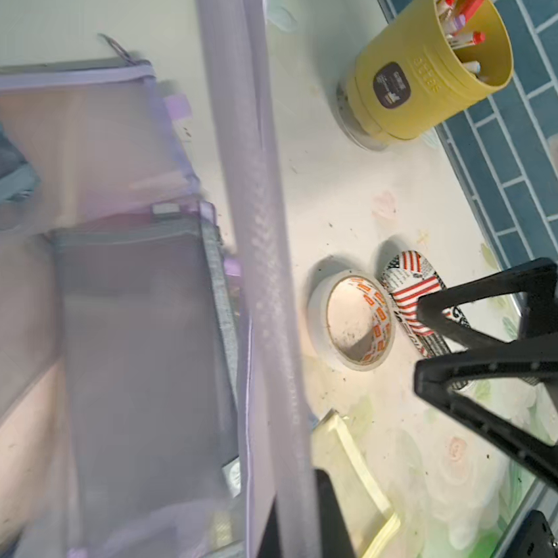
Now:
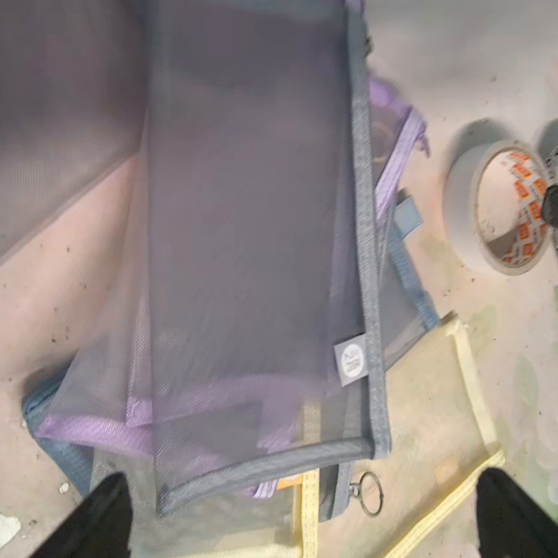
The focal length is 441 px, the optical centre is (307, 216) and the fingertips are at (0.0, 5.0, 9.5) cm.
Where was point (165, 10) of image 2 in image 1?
[67, 261]
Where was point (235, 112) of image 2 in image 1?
[126, 312]
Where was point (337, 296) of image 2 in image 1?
[223, 427]
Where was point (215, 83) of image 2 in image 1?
[109, 300]
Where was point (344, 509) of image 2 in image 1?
out of view
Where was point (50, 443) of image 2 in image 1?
out of view
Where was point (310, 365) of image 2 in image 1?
[214, 485]
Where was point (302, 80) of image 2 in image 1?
[173, 277]
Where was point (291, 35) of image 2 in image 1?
[161, 250]
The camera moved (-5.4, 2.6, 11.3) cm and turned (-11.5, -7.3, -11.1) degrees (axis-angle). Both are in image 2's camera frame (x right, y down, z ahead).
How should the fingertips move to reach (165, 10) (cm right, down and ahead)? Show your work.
Same point in image 1: (67, 261)
Lens distortion: small, but non-square pixels can throw off triangulation
Estimated depth ≈ 19.9 cm
Right of the camera ≈ -6.4 cm
Down from the camera ≈ -8.7 cm
From the fingertips = (right, down, depth) - fingertips = (-6.4, -8.7, 19.9) - (0.0, 5.0, 9.5) = (-6.4, -13.7, 10.4) cm
Would the fingertips close on that exact spot? no
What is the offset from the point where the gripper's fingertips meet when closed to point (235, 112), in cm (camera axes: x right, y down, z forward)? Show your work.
Same point in image 1: (126, 312)
Lens distortion: small, but non-square pixels can throw off triangulation
Estimated depth ≈ 20.9 cm
Right of the camera ≈ -3.4 cm
Down from the camera ≈ -4.6 cm
From the fingertips = (right, down, depth) - fingertips = (-3.4, -4.6, 20.9) - (0.0, 5.0, 9.5) = (-3.4, -9.6, 11.4) cm
Would the fingertips close on that exact spot? no
